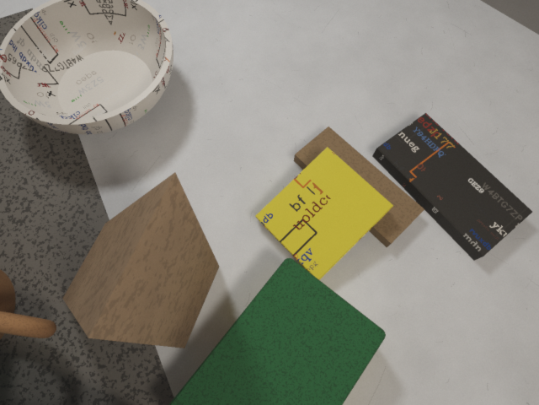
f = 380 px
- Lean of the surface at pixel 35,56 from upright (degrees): 30
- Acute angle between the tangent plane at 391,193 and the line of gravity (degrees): 90
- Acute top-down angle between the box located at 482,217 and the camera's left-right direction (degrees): 53
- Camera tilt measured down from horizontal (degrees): 68
